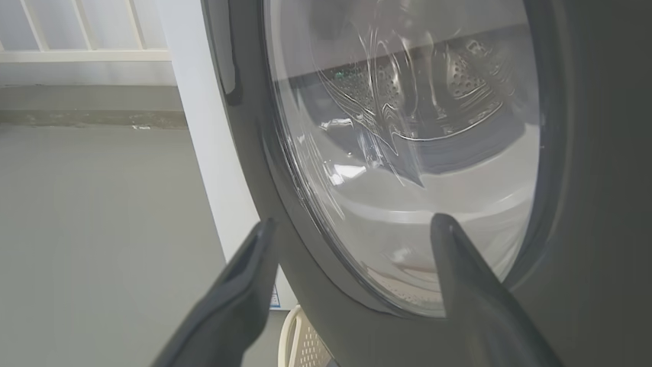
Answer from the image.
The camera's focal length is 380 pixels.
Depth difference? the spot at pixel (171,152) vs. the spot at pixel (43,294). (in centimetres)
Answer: Around 41.3cm
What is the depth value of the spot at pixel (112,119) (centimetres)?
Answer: Around 126.8cm
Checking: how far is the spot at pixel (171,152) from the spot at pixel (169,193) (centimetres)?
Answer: Around 21.9cm
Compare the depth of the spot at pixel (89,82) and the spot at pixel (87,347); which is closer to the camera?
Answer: The spot at pixel (87,347)
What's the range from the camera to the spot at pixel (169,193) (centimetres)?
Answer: Around 101.1cm
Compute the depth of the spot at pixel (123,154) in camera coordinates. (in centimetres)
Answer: Around 119.3cm
